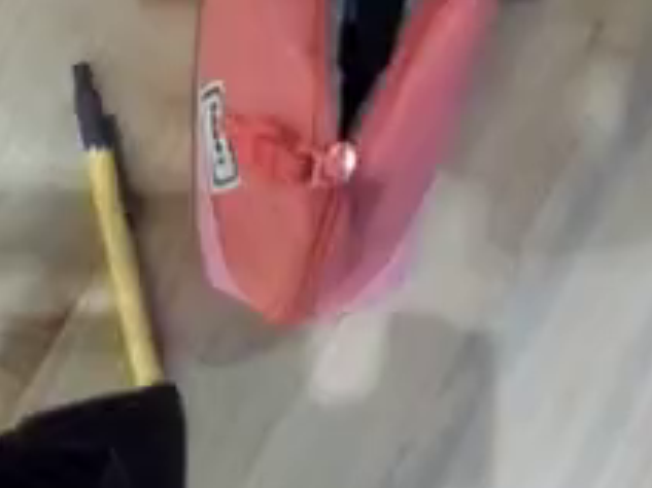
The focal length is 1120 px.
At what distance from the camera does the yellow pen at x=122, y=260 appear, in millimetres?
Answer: Approximately 419 mm.
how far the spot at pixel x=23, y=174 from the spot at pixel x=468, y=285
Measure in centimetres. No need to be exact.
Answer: approx 18 cm
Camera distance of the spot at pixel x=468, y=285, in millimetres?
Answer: Close to 454 mm.
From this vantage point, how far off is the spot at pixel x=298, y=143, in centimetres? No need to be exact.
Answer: That's 36 cm.
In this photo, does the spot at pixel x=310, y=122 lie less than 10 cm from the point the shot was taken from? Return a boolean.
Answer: False
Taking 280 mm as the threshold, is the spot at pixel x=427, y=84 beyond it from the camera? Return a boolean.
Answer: True
